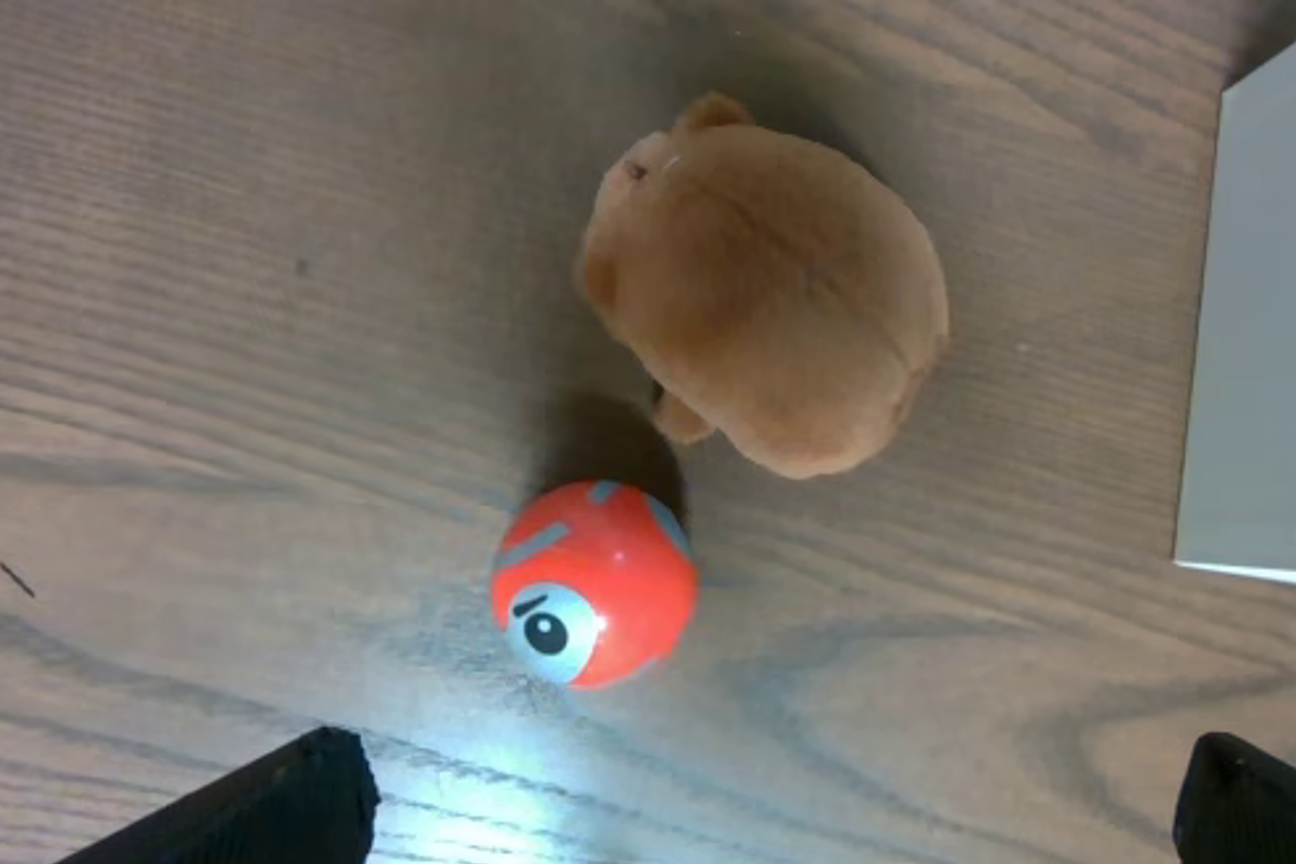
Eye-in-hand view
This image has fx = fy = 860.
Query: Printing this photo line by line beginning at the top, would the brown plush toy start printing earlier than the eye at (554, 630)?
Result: yes
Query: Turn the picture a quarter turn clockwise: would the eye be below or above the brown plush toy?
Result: above
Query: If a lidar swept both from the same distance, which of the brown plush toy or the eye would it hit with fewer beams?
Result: the eye
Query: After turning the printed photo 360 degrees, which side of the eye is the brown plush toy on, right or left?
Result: right
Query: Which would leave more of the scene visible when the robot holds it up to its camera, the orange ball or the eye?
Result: the eye
